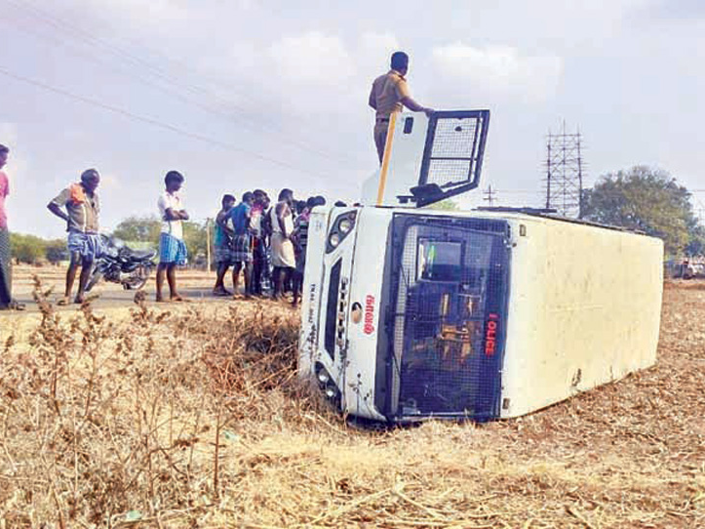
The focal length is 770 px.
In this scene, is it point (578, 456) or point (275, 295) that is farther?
point (275, 295)

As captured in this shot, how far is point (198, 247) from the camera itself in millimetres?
43885

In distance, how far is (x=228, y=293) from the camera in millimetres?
11293

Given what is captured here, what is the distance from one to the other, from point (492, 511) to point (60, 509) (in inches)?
71.1

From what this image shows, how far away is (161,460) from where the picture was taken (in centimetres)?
364

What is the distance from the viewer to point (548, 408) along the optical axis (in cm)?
581

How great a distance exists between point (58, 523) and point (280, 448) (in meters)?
1.50

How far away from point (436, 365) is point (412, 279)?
0.61m

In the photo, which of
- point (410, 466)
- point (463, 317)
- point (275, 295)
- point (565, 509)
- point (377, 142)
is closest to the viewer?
point (565, 509)

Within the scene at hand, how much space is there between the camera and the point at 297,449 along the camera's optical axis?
14.1 ft

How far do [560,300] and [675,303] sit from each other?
15528 mm

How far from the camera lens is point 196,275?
2488 centimetres

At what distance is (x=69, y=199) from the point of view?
26.8 ft

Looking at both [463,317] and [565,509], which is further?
[463,317]

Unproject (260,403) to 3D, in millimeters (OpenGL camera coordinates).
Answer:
(-651, -988, -5521)

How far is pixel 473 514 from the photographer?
340 centimetres

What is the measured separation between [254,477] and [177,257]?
5616 mm

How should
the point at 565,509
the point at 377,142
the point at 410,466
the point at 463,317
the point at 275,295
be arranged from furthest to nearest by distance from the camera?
the point at 275,295
the point at 377,142
the point at 463,317
the point at 410,466
the point at 565,509

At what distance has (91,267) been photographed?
851 cm

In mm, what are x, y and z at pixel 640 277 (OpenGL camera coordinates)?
(2850, -130, -7625)

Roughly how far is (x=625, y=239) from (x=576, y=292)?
144 cm

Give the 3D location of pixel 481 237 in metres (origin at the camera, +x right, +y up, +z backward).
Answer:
(0.88, 0.18, -5.27)
